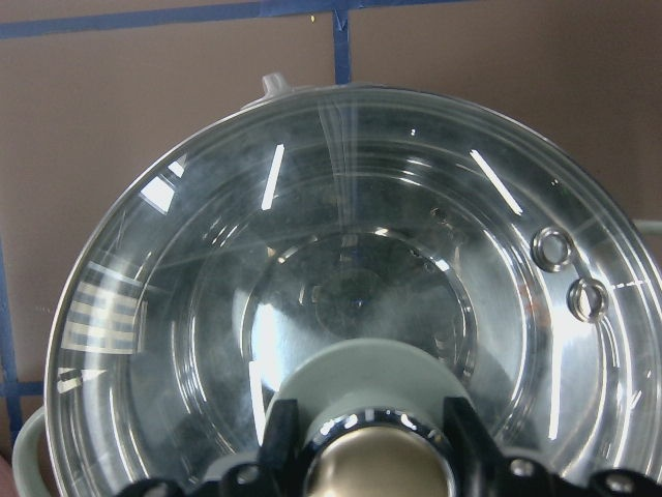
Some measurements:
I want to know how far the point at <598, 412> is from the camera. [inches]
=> 8.0
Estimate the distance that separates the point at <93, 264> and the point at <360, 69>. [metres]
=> 0.197
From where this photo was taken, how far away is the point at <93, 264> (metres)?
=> 0.188
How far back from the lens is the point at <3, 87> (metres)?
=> 0.305
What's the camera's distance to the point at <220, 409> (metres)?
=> 0.252
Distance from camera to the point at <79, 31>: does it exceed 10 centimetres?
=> yes
